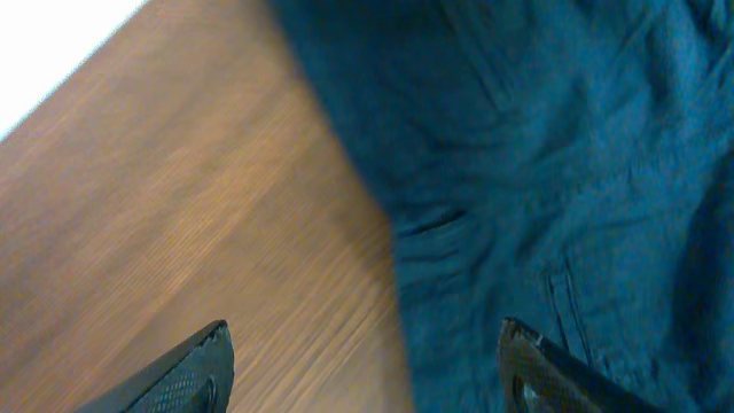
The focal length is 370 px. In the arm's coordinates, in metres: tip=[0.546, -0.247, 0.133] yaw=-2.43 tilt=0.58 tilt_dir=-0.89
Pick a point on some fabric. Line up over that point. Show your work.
Fabric: pixel (531, 114)
Spot straight below the gripper: (361, 288)
Gap right in the picture ≈ 0.107 m
Gap up in the picture ≈ 0.110 m
Picture right, in the arm's axes = (cos(yaw), sin(yaw)) = (cos(-2.43), sin(-2.43)) = (-0.757, -0.653)
Picture up, in the arm's axes = (-sin(yaw), cos(yaw)) = (0.653, -0.757)
Move = gap right · picture right + gap up · picture up = 0.107 · (-0.757, -0.653) + 0.110 · (0.653, -0.757) = (-0.009, -0.153) m
Goal = tip + move = (0.546, -0.247) + (-0.009, -0.153) = (0.537, -0.400) m
Length of the move = √((-0.009)² + (-0.153)²) = 0.153 m
Lined up already (within 0.02 m)? 0.153 ≥ 0.02, so no
